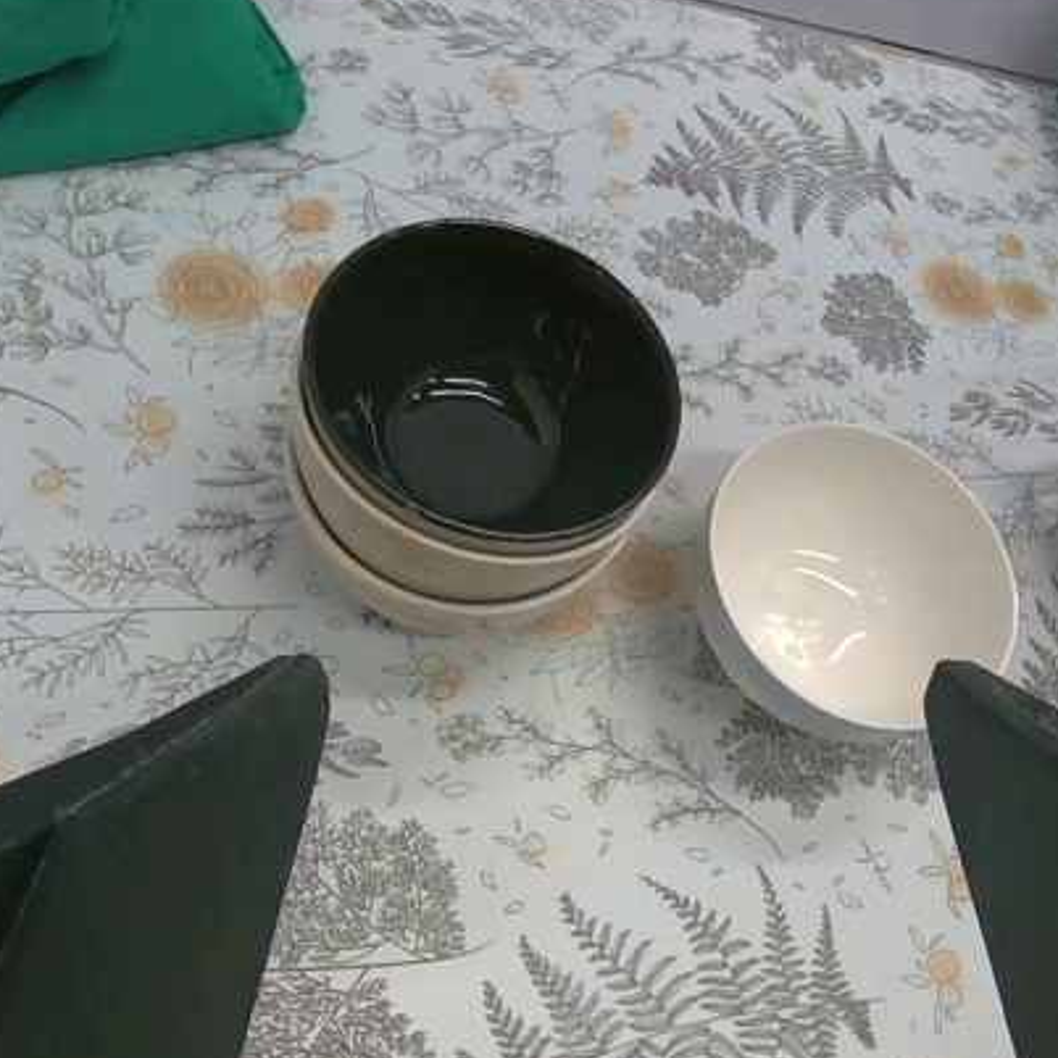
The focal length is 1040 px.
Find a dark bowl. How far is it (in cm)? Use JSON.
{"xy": [488, 380], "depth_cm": 34.5}
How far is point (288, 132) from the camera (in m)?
0.452
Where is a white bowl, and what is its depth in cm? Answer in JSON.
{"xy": [856, 575], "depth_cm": 39.9}
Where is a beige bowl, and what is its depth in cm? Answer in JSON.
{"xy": [406, 556], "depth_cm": 28.9}
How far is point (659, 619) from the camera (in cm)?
39.9
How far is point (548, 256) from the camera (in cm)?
33.0
